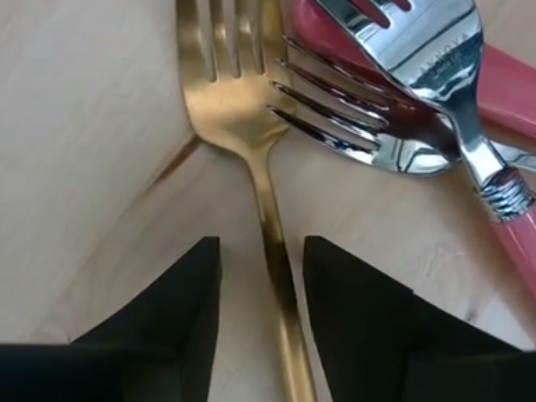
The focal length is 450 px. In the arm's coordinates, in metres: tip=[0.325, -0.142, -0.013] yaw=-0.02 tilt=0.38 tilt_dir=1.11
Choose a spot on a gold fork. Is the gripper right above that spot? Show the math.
Gold fork: at (261, 183)
Spot straight below the gripper: (259, 253)
Error right in the picture ≈ 0.000 m
Error up in the picture ≈ 0.018 m
Picture right, in the arm's axes = (cos(yaw), sin(yaw)) = (cos(-0.02), sin(-0.02)) = (1.000, -0.020)
Picture up, in the arm's axes = (-sin(yaw), cos(yaw)) = (0.020, 1.000)
Move = error right × picture right + error up × picture up = 0.000 × (1.000, -0.020) + 0.018 × (0.020, 1.000) = (0.000, 0.018) m
Goal = tip + move = (0.325, -0.142) + (0.000, 0.018) = (0.325, -0.124) m
Length of the move = √(0.000² + 0.018²) = 0.018 m
Lined up (within 0.02 m)? 0.018 < 0.02, so yes
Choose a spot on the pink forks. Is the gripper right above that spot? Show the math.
Pink forks: at (473, 133)
Spot straight below the gripper: (259, 253)
Error right in the picture ≈ 0.043 m
Error up in the picture ≈ 0.029 m
Picture right, in the arm's axes = (cos(yaw), sin(yaw)) = (cos(-0.02), sin(-0.02)) = (1.000, -0.020)
Picture up, in the arm's axes = (-sin(yaw), cos(yaw)) = (0.020, 1.000)
Move = error right × picture right + error up × picture up = 0.043 × (1.000, -0.020) + 0.029 × (0.020, 1.000) = (0.044, 0.028) m
Goal = tip + move = (0.325, -0.142) + (0.044, 0.028) = (0.369, -0.114) m
Length of the move = √(0.044² + 0.028²) = 0.052 m
Lined up (within 0.02 m)? 0.052 ≥ 0.02, so no
